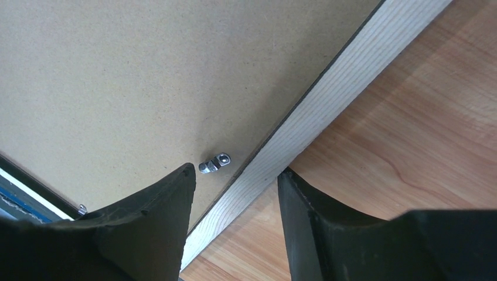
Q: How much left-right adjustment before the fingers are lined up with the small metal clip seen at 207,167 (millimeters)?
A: 19 left
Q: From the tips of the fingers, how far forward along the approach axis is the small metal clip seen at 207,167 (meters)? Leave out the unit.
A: 0.008
